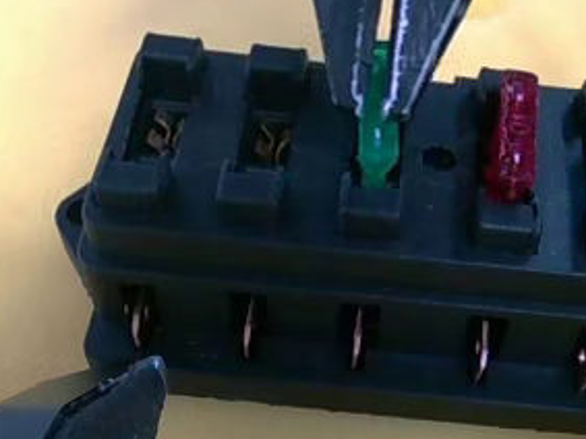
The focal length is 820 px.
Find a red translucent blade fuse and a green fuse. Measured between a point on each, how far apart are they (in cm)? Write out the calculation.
Red translucent blade fuse: at (512, 145), depth: about 10.7 cm
Green fuse: at (377, 133), depth: about 10.3 cm
Offset across the image: about 1.8 cm
Depth offset = 10.7 - 10.3 = 0.4 cm
Straight-line distance = sqrt(offset across the image^2 + depth offset^2) = sqrt(1.8^2 + 0.4^2) = 1.8 cm
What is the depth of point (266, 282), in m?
0.108
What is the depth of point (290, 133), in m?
0.115
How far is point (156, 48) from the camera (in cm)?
11.5
